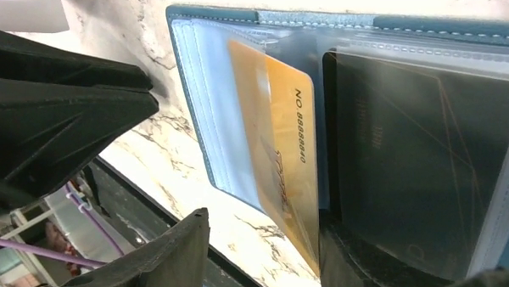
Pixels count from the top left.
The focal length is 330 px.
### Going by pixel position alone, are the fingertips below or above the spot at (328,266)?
above

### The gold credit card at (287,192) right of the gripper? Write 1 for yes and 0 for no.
1

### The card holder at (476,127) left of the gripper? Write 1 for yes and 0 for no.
0

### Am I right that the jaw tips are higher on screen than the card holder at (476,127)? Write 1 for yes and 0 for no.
0

